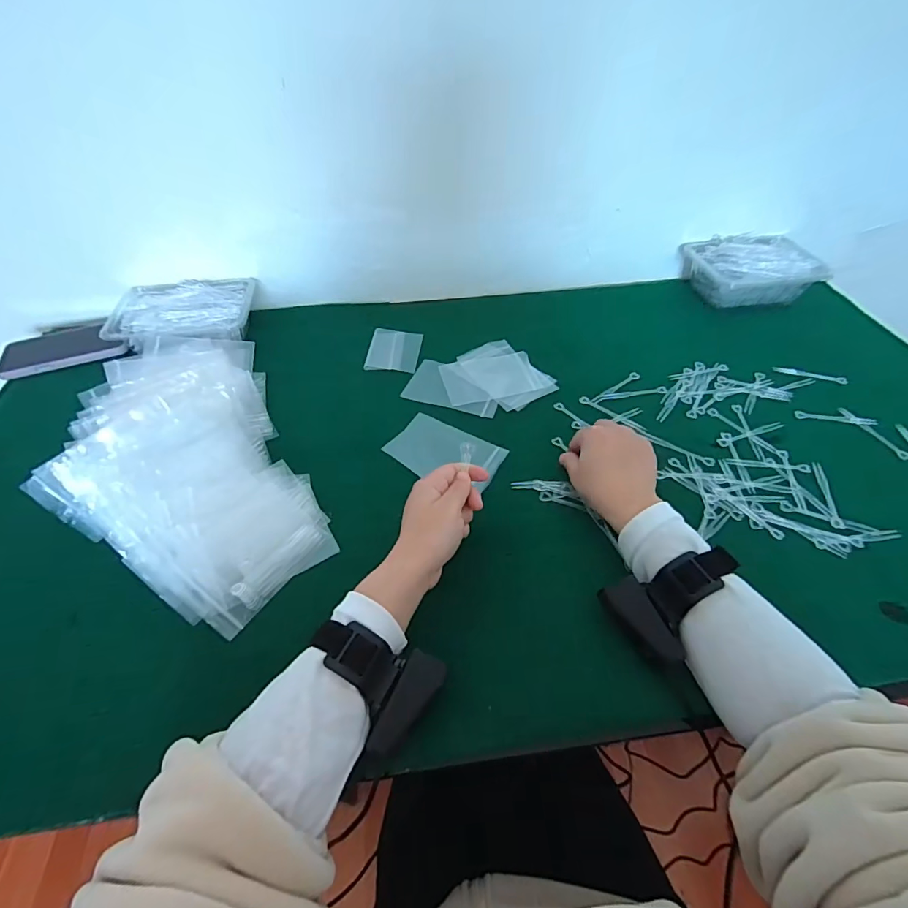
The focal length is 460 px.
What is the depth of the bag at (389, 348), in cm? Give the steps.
Opposite edges: (368, 347), (419, 355)
True span ≈ 7.1 cm
Span in the image = sqrt((419 - 368)^2 + (355 - 347)^2) = 52 px
Distance from the camera = focal length * true span / span in the image = 460 * 7.1 / 52 = 62.8 cm
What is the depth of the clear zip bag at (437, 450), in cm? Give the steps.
Opposite edges: (393, 437), (491, 480)
True span ≈ 11.8 cm
Span in the image = sqrt((491 - 393)^2 + (480 - 437)^2) = 107 px
Distance from the camera = focal length * true span / span in the image = 460 * 11.8 / 107 = 50.7 cm
